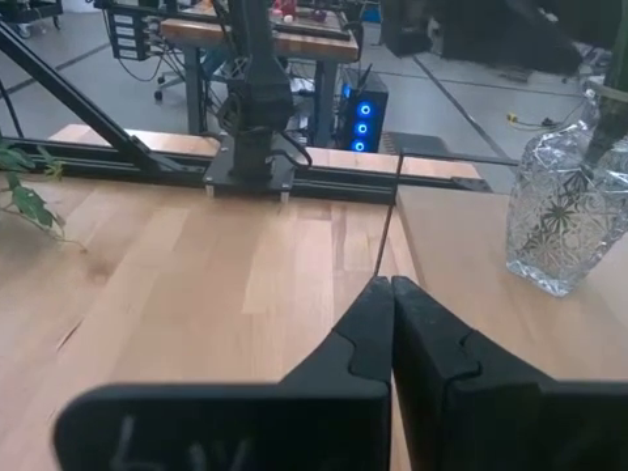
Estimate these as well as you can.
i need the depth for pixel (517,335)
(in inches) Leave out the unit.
9.0

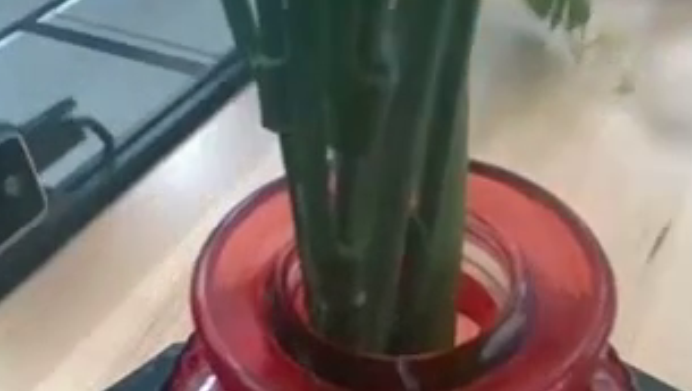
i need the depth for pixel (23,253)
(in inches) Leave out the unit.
11.9

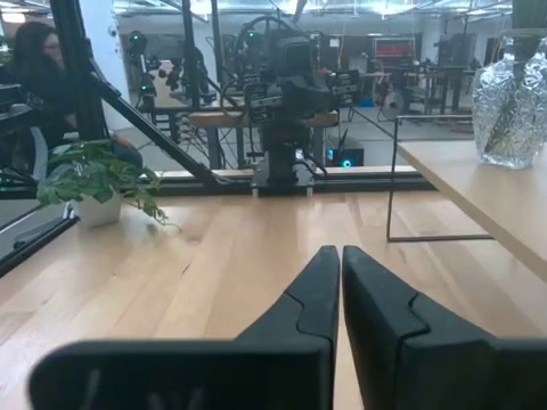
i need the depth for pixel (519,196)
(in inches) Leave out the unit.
10.7

